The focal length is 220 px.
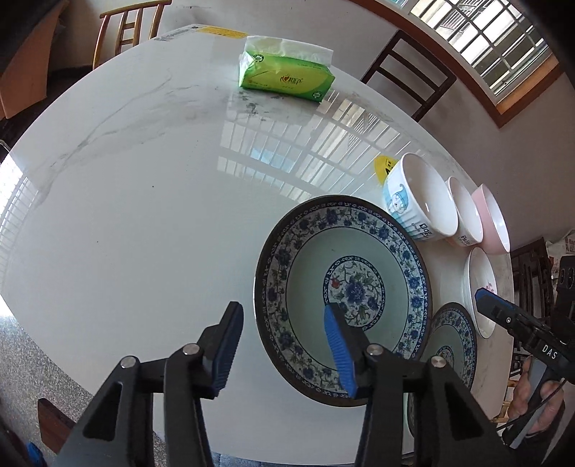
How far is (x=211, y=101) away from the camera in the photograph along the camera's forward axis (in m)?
0.232

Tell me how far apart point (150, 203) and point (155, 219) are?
18mm

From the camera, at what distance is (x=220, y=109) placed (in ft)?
0.760

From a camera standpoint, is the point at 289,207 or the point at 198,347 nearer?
the point at 198,347

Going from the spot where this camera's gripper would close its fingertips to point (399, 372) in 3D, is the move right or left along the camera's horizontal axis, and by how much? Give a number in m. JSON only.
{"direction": "right", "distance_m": 0.042}

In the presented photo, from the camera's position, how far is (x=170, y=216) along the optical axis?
0.568 ft

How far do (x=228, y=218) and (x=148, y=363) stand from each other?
14.2 cm

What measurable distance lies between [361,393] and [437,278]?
11.12 inches

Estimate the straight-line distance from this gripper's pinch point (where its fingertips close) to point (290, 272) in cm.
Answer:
5.5

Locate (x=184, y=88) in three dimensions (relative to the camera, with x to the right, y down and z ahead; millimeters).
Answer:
(-141, -227, 227)

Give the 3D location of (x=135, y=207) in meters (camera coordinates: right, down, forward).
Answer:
(-0.134, -0.037, 0.163)

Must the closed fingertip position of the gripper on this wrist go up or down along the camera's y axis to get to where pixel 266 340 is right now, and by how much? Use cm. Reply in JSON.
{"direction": "down", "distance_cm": 3.0}

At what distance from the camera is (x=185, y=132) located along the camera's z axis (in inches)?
8.05

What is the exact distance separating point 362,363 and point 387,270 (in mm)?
171

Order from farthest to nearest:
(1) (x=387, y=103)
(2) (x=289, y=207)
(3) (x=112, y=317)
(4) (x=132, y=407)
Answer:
(1) (x=387, y=103) → (2) (x=289, y=207) → (3) (x=112, y=317) → (4) (x=132, y=407)

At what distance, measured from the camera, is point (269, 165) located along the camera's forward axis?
0.736 ft

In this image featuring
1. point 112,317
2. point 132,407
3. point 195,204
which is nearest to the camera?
point 132,407

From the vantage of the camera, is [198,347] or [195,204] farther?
[195,204]

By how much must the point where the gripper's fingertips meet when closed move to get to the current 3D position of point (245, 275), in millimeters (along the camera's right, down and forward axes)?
(-31, -12, 49)

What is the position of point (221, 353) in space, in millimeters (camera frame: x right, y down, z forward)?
(-24, 41, 76)

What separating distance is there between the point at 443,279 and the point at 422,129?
0.436 metres

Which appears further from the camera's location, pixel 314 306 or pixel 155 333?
pixel 314 306

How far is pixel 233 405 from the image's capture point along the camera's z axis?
0.140 m

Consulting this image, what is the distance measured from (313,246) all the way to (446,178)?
439mm

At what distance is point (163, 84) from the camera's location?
0.720 feet

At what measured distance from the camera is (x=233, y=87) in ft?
0.835

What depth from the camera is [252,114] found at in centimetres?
24.4
